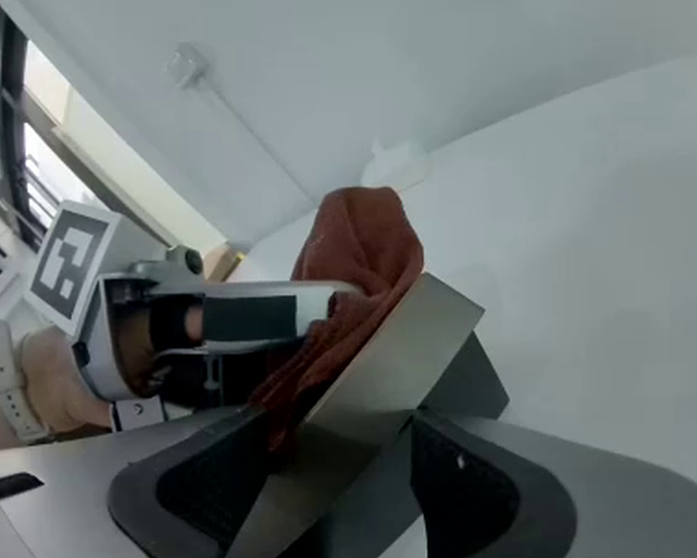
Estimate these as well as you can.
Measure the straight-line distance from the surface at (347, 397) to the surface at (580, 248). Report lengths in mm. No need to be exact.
Estimated: 215 mm.

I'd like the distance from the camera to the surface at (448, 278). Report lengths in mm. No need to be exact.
Around 265 mm.

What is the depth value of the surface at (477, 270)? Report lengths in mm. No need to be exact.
Around 247 mm.

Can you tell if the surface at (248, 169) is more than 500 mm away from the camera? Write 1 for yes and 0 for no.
1

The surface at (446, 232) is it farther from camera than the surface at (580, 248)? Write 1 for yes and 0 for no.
1

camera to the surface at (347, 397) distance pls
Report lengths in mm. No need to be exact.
It's roughly 102 mm from the lens.

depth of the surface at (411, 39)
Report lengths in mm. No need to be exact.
415 mm.

